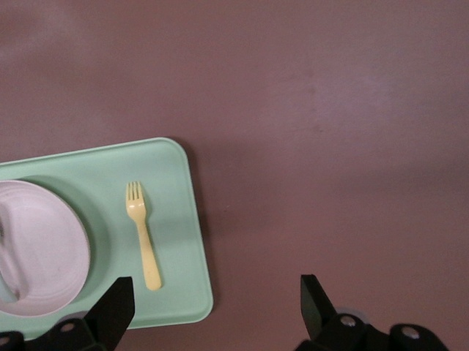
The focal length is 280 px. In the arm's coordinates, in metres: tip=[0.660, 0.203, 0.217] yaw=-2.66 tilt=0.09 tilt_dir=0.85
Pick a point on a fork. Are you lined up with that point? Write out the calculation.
Fork: at (143, 233)
Spot straight below the gripper: (240, 196)
Offset right in the picture ≈ -0.135 m
Offset up in the picture ≈ -0.051 m
Picture right, in the arm's axes = (cos(yaw), sin(yaw)) = (cos(-2.66), sin(-2.66)) = (-0.886, -0.463)
Picture up, in the arm's axes = (-sin(yaw), cos(yaw)) = (0.463, -0.886)
Move = offset right × picture right + offset up × picture up = -0.135 × (-0.886, -0.463) + (-0.051) × (0.463, -0.886) = (0.096, 0.108) m
New position = tip + move = (0.660, 0.203) + (0.096, 0.108) = (0.756, 0.311) m
Distance to move = √(0.096² + 0.108²) = 0.144 m
Lined up (within 0.02 m)? 0.144 ≥ 0.02, so no
